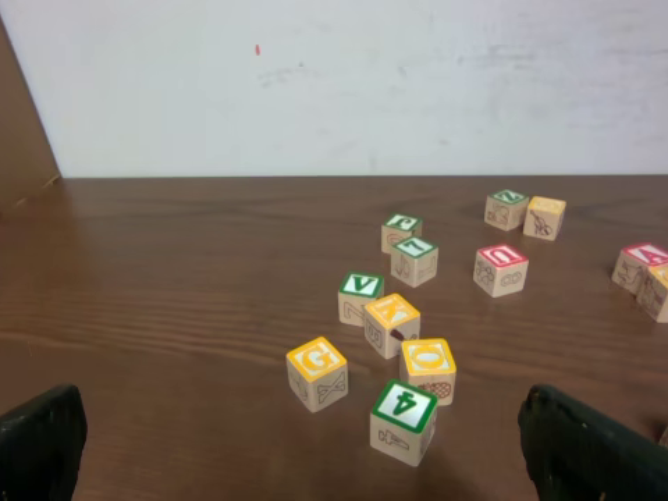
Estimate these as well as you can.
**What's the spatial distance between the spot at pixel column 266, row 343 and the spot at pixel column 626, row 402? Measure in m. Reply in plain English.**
The direct distance between the spot at pixel column 266, row 343 and the spot at pixel column 626, row 402 works out to 0.240 metres.

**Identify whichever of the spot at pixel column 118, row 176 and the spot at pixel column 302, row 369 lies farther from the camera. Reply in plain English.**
For the spot at pixel column 118, row 176 versus the spot at pixel column 302, row 369, the deeper object is the spot at pixel column 118, row 176.

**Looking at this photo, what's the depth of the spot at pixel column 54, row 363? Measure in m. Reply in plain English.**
The z-distance from the camera to the spot at pixel column 54, row 363 is 0.332 metres.

